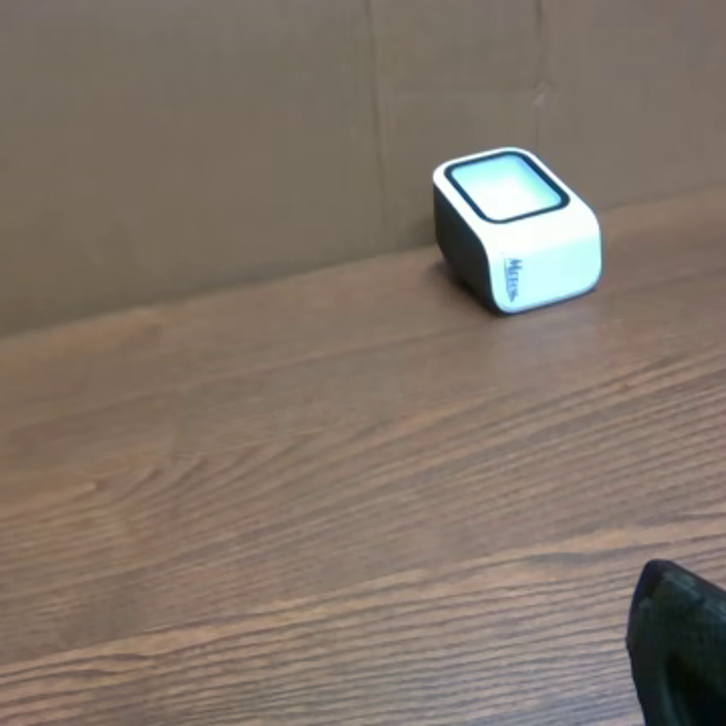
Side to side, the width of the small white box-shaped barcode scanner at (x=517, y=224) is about 11.4 cm.
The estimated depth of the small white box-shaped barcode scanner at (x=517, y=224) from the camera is 47.1 cm.
